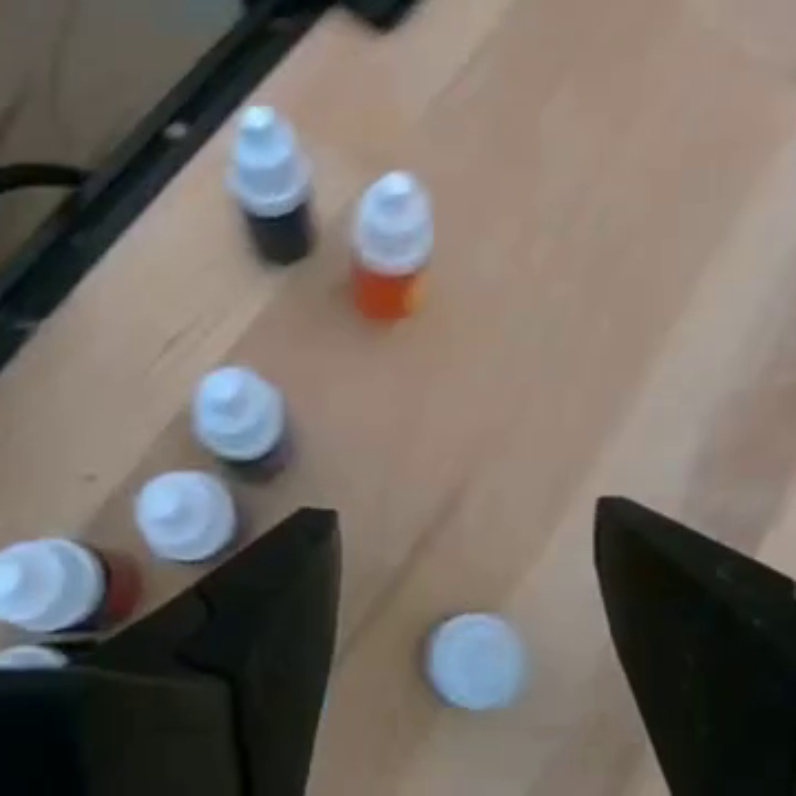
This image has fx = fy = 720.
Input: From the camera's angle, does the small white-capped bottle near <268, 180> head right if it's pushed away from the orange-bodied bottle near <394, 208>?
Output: no
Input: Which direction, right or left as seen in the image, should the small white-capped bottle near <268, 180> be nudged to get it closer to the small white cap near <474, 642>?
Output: right
